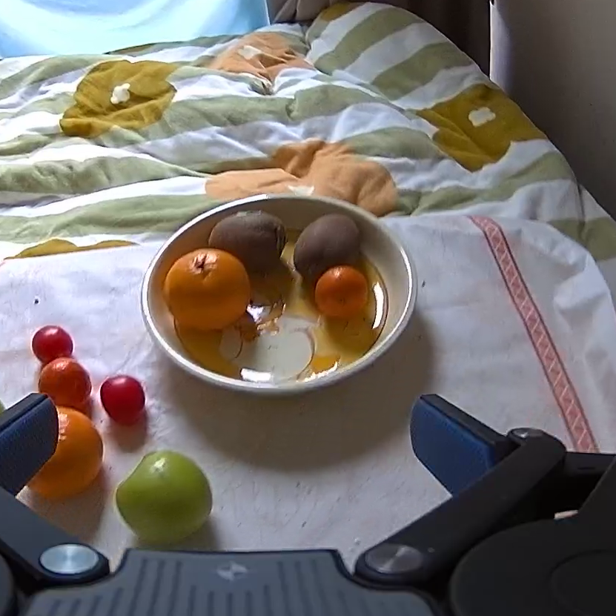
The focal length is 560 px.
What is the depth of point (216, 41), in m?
1.338
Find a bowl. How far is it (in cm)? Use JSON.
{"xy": [297, 212], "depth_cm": 46.9}
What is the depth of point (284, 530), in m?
0.295
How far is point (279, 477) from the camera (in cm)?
32.1
